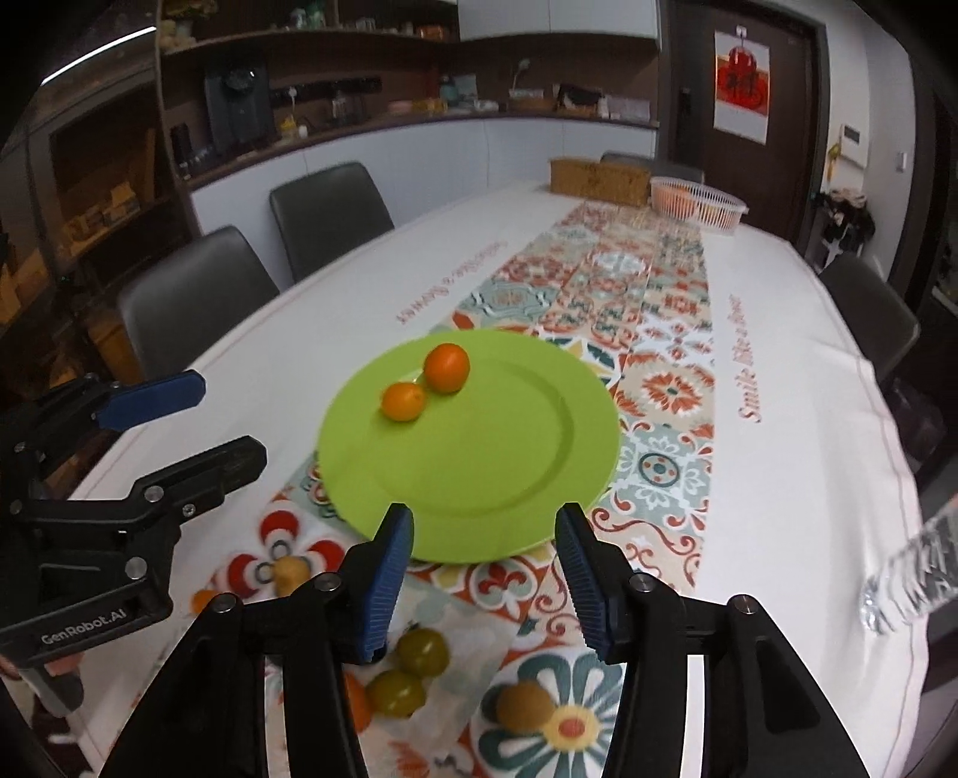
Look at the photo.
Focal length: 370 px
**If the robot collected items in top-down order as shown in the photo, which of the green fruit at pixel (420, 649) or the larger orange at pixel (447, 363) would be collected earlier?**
The larger orange.

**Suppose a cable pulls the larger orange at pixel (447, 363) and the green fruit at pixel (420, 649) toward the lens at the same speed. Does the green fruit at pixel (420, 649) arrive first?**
Yes.

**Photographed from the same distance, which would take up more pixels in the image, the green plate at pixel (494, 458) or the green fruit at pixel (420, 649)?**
The green plate.

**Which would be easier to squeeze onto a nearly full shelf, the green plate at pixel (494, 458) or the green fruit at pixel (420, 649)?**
The green fruit.

